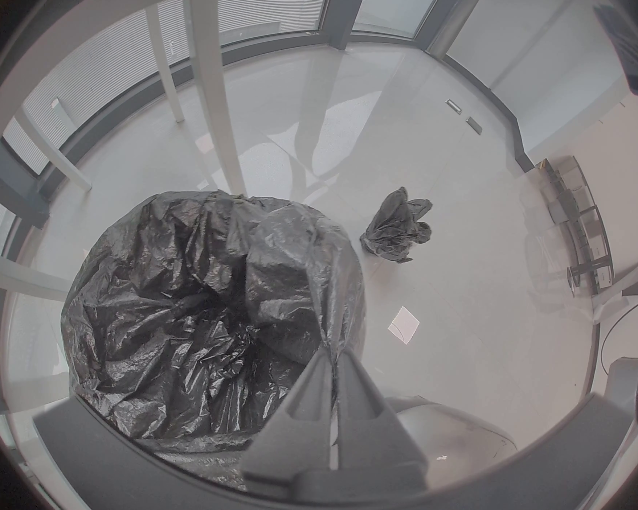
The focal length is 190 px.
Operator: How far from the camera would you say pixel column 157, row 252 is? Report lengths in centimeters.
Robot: 10.2 centimeters
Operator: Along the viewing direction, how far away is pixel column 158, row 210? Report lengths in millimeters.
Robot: 108 millimeters
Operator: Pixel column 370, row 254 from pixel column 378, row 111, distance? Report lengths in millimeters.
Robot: 545 millimeters
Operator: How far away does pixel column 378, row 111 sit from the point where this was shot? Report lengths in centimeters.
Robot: 54.4 centimeters
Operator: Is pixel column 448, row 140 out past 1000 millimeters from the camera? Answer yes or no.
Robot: no
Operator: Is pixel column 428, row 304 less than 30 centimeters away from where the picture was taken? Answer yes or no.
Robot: no
